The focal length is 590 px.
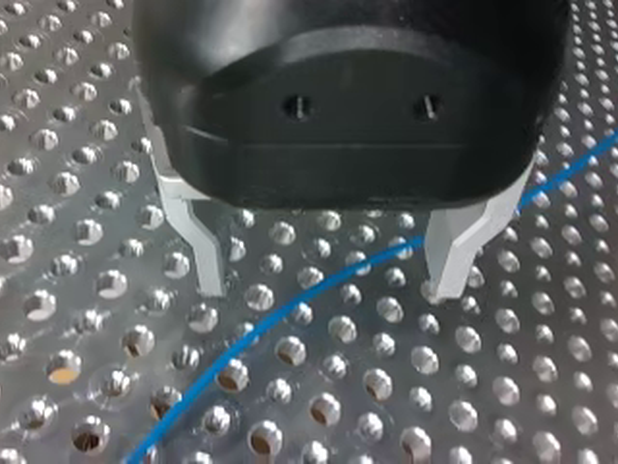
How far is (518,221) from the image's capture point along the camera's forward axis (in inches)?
9.61

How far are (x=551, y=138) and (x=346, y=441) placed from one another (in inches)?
7.58

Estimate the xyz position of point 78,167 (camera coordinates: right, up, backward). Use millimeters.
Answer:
(-76, 21, -191)

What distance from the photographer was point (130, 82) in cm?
22.3

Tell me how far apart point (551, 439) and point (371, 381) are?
0.198ft

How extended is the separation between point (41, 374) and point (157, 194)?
0.070m

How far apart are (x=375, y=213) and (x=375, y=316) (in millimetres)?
44

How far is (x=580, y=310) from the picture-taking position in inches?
8.81

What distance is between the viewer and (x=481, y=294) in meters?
0.213

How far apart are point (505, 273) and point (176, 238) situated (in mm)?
122

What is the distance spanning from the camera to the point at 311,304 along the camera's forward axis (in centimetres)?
18.8

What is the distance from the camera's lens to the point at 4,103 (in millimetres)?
198

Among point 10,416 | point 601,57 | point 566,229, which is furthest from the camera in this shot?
point 601,57

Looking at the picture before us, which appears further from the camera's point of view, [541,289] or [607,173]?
[607,173]

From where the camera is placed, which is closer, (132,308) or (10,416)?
(10,416)

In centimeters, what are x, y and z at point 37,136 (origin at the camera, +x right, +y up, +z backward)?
(-9.0, 3.2, -19.4)

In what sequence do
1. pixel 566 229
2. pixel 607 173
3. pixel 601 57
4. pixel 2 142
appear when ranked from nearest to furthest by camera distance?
pixel 2 142
pixel 566 229
pixel 607 173
pixel 601 57

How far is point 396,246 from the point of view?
0.693 ft

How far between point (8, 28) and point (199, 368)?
15.3 centimetres

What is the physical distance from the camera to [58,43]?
0.733 feet

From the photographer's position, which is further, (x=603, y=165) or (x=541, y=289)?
(x=603, y=165)

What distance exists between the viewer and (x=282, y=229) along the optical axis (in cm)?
20.3

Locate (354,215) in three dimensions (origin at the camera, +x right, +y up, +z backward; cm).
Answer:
(1.7, 0.6, -21.7)
